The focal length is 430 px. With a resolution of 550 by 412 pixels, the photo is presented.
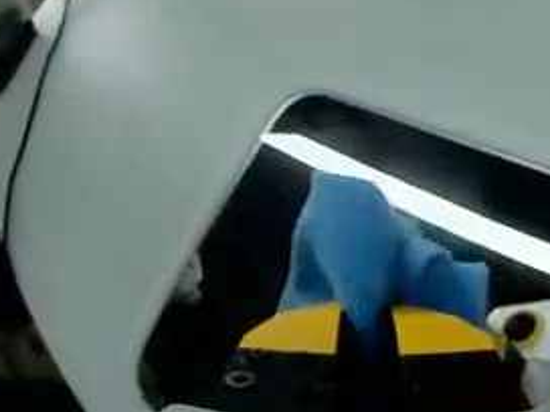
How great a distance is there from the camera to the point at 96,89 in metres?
0.290

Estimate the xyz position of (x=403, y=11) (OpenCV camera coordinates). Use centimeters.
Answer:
(5.7, -8.7, 17.1)

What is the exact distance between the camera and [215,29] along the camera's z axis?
0.778 feet

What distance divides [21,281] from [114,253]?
117 mm

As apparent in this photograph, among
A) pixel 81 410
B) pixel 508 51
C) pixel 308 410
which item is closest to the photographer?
pixel 308 410

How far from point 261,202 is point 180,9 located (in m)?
0.173

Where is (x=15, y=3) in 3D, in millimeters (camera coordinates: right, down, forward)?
(-1214, -806, 1501)

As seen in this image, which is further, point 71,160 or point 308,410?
point 71,160

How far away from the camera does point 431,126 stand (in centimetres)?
14.9

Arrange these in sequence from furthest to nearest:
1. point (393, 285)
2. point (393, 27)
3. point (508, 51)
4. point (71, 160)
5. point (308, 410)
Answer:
point (71, 160)
point (393, 27)
point (508, 51)
point (393, 285)
point (308, 410)

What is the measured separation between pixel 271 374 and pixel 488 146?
0.352 feet

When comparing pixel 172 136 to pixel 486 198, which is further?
pixel 172 136

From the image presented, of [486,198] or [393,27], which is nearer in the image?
[486,198]

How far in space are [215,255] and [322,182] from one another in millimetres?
67

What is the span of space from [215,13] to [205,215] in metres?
0.132

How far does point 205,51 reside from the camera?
0.234m

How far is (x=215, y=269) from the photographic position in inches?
6.93

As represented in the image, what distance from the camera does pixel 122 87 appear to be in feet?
0.884

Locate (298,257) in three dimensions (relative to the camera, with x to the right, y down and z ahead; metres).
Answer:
(0.007, 0.016, 0.131)

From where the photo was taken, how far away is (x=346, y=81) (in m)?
0.176

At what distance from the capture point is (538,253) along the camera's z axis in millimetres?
114

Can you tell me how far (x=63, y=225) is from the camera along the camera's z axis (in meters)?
0.257

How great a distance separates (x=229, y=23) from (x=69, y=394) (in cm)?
23.9
